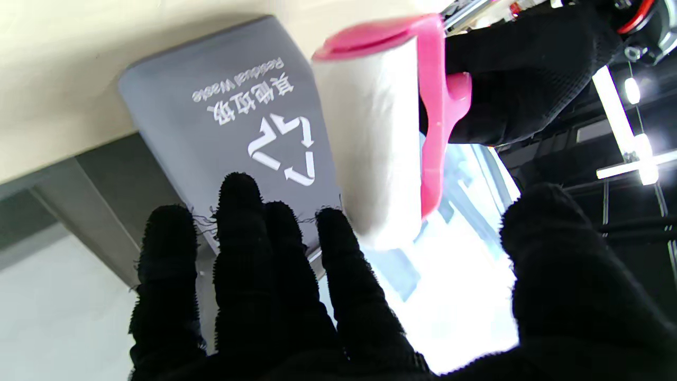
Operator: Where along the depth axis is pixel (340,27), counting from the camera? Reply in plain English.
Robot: Relative to the camera, pixel (340,27) sits at a depth of 49.4 centimetres.
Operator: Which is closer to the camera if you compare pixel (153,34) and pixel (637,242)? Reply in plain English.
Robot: Checking pixel (153,34) against pixel (637,242), the one with less depth is pixel (153,34).
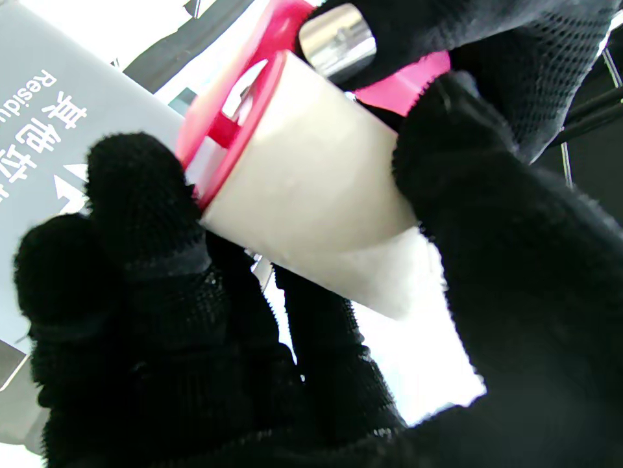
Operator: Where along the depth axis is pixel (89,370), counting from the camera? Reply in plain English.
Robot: Relative to the camera, pixel (89,370) sits at a depth of 7.6 centimetres.
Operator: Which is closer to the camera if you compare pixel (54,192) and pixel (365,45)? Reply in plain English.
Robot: Checking pixel (54,192) against pixel (365,45), the one with less depth is pixel (365,45).
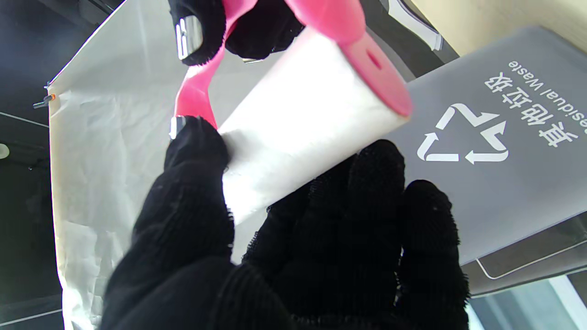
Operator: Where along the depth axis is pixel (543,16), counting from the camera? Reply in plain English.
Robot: Relative to the camera, pixel (543,16) sits at a depth of 25.9 centimetres.
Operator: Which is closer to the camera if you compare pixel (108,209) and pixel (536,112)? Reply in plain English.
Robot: Checking pixel (108,209) against pixel (536,112), the one with less depth is pixel (536,112).
